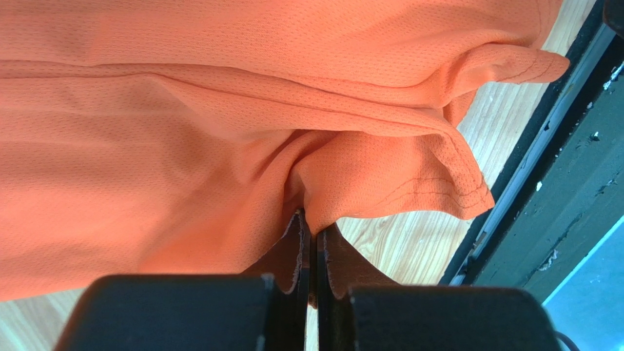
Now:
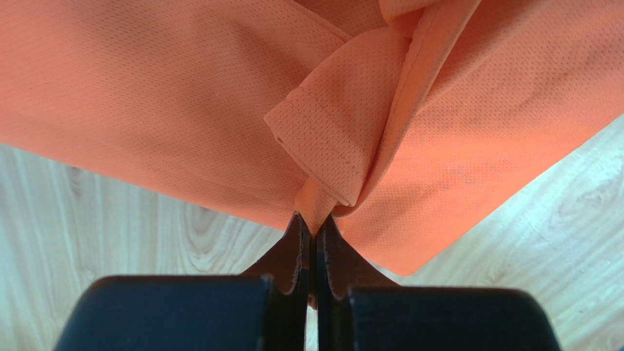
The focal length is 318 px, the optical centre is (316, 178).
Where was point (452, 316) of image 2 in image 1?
on the gripper
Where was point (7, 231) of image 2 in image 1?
out of view
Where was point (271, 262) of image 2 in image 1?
on the gripper
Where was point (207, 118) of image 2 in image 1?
out of view
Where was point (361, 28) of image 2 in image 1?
out of view
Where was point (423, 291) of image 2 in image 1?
on the gripper
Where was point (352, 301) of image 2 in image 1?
on the gripper
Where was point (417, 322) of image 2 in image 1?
on the gripper
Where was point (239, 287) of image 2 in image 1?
on the gripper
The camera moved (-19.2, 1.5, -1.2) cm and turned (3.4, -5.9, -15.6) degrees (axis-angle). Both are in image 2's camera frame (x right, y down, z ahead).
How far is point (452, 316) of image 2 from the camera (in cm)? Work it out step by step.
Match in image 1: it moves with the camera, so can't triangulate
Depth by eye ≈ 3.1 cm
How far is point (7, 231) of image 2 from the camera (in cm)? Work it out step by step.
Match in image 1: out of view, so can't triangulate
Depth by eye ≈ 18.5 cm
